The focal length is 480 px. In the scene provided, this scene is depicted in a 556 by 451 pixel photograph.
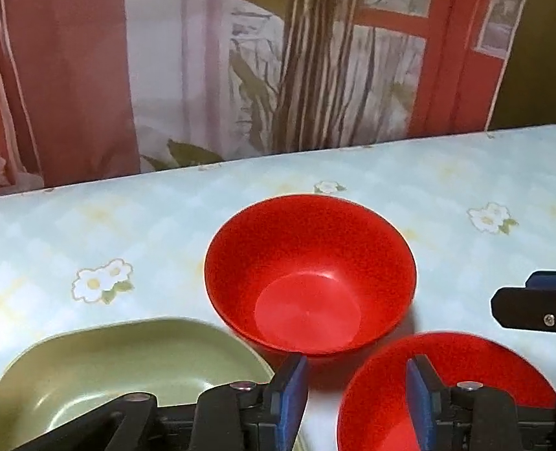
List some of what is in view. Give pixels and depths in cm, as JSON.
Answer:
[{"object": "red bowl", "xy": [309, 272], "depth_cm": 31.5}, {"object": "red plate", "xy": [395, 434], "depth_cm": 23.2}, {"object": "printed curtain", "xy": [170, 8], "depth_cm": 38.1}, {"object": "green plate", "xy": [105, 382], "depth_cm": 23.9}]

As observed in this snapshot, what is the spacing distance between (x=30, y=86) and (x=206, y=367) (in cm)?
32.5

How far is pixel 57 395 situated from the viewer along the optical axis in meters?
0.226

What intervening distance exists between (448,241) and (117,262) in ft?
0.813

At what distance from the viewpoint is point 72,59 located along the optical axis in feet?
1.290

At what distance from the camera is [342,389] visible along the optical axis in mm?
264

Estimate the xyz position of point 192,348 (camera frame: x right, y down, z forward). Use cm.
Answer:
(-4.6, 6.3, 24.4)

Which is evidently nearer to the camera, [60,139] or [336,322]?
[336,322]

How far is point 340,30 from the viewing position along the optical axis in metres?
0.420

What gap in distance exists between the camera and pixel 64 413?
225 mm

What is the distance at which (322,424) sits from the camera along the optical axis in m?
0.249

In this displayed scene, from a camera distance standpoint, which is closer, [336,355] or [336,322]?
[336,355]

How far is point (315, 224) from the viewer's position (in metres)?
0.306

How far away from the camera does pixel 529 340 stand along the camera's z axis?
0.285m

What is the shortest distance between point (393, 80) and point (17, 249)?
37.6 cm

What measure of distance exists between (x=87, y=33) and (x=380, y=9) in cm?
26.5

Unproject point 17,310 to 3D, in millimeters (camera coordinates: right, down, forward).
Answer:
(-183, 55, 295)
